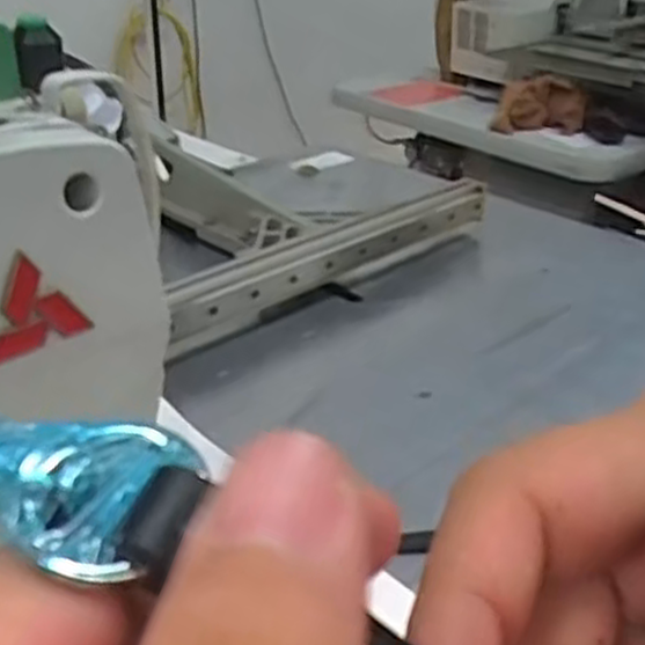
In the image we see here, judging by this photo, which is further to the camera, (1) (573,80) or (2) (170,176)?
(1) (573,80)

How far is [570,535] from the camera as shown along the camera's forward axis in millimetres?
140

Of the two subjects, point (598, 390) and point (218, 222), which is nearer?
point (598, 390)

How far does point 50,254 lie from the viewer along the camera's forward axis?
29.7 cm

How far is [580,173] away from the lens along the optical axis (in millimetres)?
1520

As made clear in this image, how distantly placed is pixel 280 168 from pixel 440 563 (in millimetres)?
947

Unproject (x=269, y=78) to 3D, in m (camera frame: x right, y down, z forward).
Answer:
(-0.139, -0.641, 2.300)

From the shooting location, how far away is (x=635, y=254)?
0.814 meters

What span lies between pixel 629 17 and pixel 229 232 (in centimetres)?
128.6

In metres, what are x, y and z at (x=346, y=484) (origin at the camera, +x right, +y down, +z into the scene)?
(0.003, 0.019, 0.104)

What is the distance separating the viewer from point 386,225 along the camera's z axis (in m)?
0.788

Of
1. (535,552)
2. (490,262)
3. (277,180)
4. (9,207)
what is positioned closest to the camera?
(535,552)

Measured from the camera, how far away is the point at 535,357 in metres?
0.664

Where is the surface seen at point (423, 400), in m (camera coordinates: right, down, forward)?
(0.071, 0.055, 0.620)

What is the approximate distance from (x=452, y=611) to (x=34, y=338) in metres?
0.210

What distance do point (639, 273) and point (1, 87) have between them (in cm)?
61.0

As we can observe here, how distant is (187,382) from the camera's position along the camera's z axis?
619 millimetres

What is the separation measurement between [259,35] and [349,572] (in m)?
2.383

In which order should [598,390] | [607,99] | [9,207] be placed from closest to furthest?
[9,207] < [598,390] < [607,99]

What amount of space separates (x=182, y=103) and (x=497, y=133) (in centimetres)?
99.7

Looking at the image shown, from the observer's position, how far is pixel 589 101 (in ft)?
5.292

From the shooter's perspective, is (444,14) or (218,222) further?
(444,14)

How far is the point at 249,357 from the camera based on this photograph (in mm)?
666
